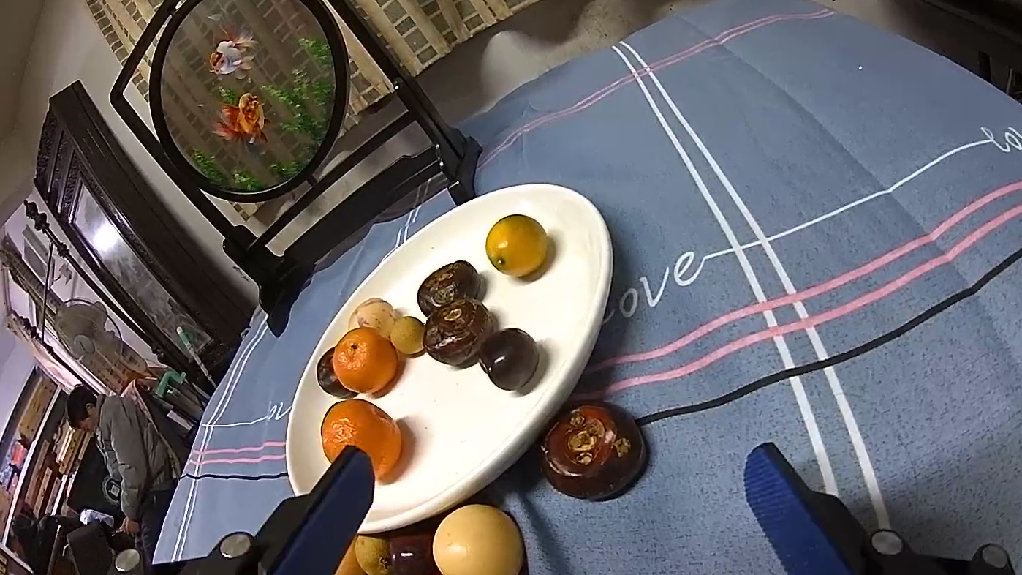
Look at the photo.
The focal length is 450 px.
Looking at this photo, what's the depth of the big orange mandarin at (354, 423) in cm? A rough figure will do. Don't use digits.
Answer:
Twenty-one centimetres
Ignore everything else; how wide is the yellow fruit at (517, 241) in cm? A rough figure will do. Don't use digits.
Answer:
Four centimetres
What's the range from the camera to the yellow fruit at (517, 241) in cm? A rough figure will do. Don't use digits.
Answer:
Twenty-six centimetres
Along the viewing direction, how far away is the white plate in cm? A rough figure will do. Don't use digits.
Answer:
Twenty-two centimetres
